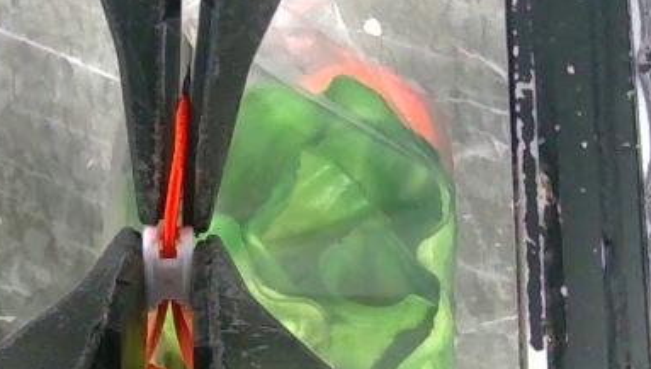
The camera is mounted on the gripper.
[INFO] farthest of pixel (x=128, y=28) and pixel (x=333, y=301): pixel (x=333, y=301)
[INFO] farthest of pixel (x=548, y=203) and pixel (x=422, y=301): pixel (x=548, y=203)
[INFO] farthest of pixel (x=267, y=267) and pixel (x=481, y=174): pixel (x=481, y=174)
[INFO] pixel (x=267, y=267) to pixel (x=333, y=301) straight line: 0.018 metres
